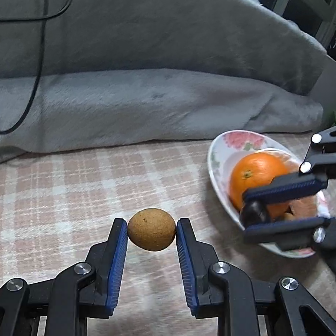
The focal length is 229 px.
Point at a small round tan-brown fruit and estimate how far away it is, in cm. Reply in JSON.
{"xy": [152, 229], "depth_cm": 11.5}
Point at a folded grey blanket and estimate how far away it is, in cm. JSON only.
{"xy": [89, 68], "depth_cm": 22.9}
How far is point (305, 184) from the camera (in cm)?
12.1
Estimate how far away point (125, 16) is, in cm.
19.8
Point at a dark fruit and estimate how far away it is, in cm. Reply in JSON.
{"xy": [254, 212], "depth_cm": 13.2}
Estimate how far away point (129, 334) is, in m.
0.130
